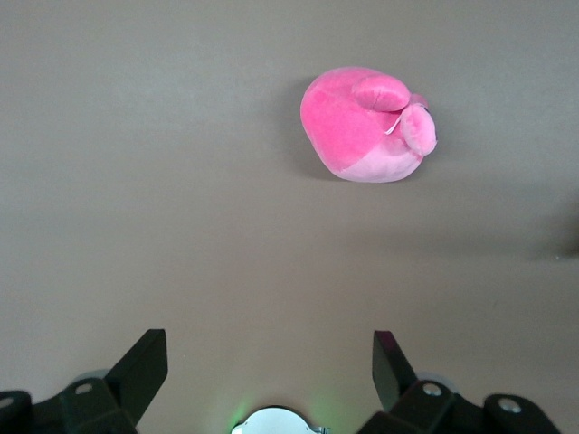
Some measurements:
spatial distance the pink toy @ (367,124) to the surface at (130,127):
0.40 m
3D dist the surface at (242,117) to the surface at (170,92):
0.12 m
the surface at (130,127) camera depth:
0.58 m
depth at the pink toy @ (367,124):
0.41 m
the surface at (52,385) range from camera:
0.73 m
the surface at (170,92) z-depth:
0.56 m
